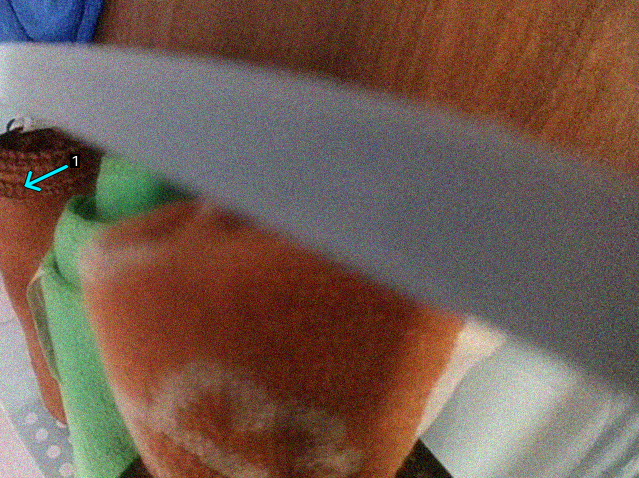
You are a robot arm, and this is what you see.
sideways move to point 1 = 90 mm to the left.
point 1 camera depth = 123 mm.
